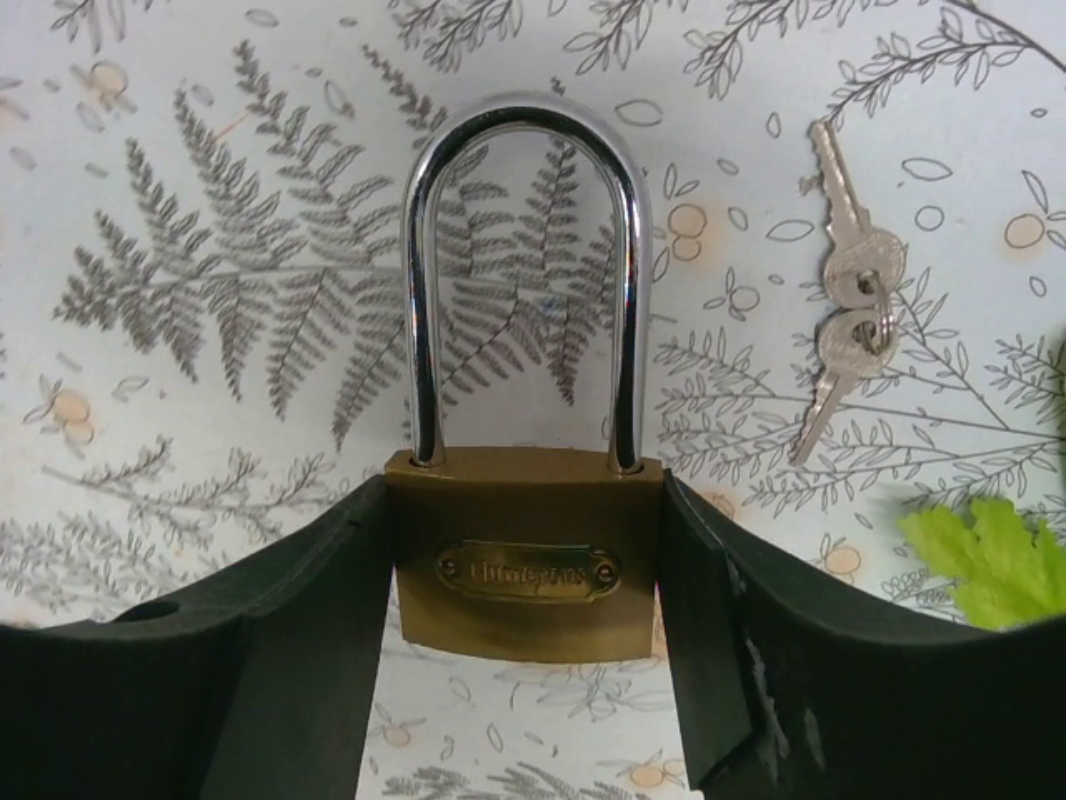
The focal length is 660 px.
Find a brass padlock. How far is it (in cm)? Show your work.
Pixel: (527, 545)
Edge pixels: (523, 95), (523, 660)
Apparent size = 660 - 95 = 565 px
Real size ≈ 11.2 cm
Distance = focal length * real size / apparent size = 660 * 11.2 / 565 = 13.1 cm
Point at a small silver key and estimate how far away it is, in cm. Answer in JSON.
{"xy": [845, 357], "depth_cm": 16.4}
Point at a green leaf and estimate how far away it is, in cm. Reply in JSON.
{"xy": [1008, 567], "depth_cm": 17.3}
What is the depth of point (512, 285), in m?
0.16
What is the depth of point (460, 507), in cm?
13.1
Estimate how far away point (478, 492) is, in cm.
13.0
